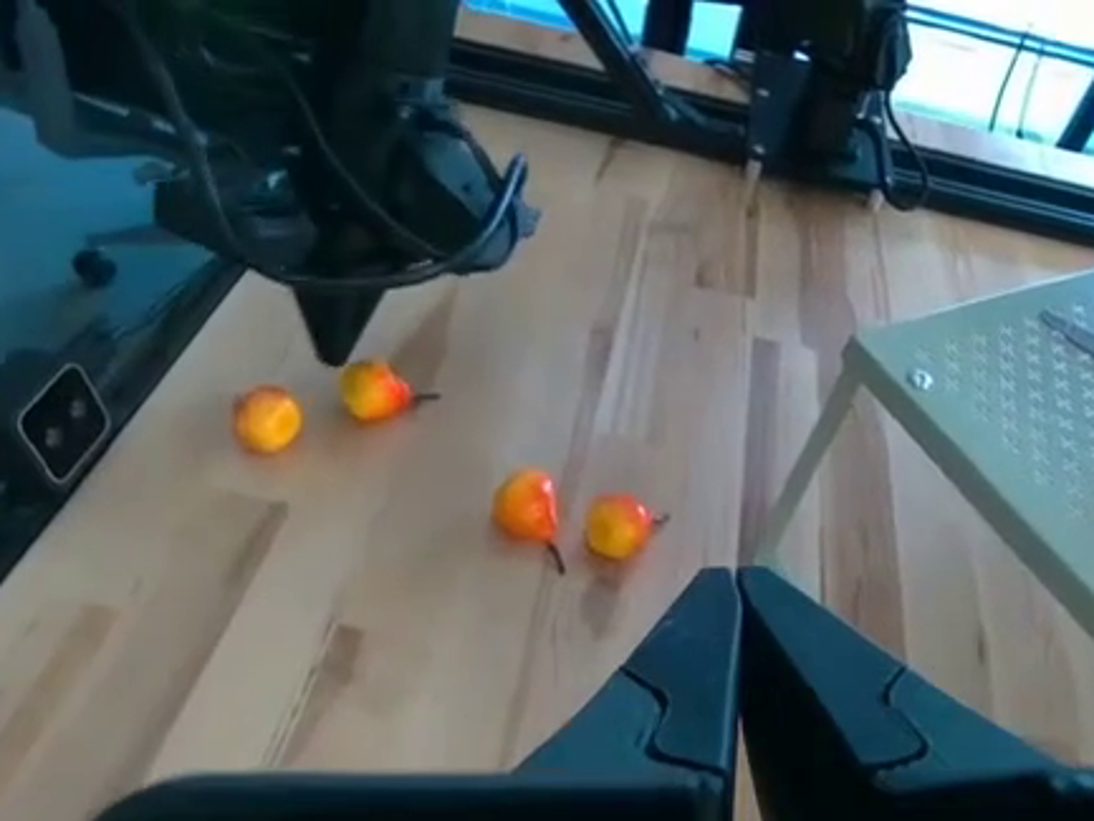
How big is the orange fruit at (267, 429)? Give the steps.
Actual size ≈ 3.2 cm
Edges: (267, 387), (267, 453)
Size in the image = 453 − 387 = 66 px
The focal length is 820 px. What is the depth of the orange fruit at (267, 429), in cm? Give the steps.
Distance = focal length × actual size ÷ size in the image = 820 × 3.2 ÷ 66 = 39.8 cm
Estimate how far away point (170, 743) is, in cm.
31.3
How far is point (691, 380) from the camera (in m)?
0.505
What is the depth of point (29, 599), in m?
0.338
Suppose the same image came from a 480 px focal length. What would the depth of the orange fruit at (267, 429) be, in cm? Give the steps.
Distance = focal length × actual size ÷ size in the image = 480 × 3.2 ÷ 66 = 23.3 cm
